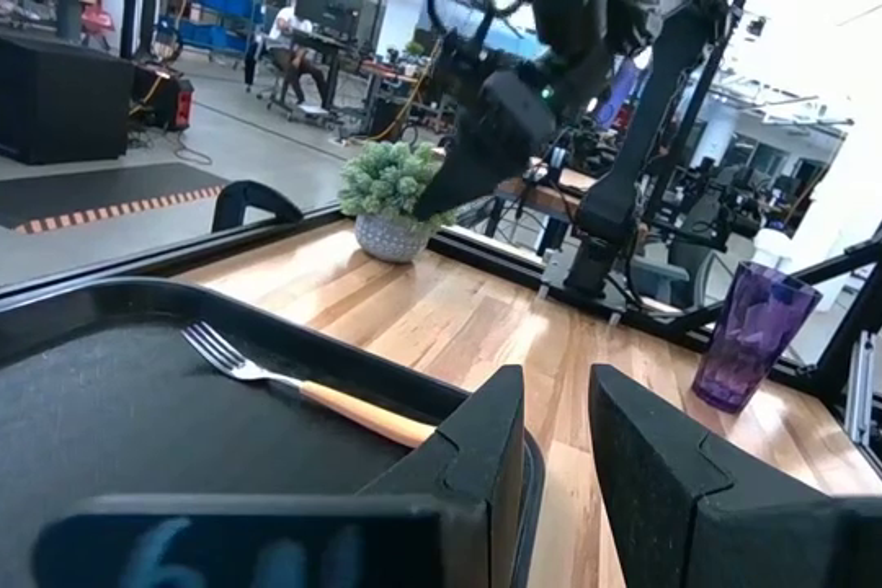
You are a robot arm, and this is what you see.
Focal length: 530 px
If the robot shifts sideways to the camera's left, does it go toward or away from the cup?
Away from.
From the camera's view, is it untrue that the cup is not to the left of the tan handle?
No.
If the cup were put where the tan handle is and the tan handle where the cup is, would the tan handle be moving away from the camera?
Yes.
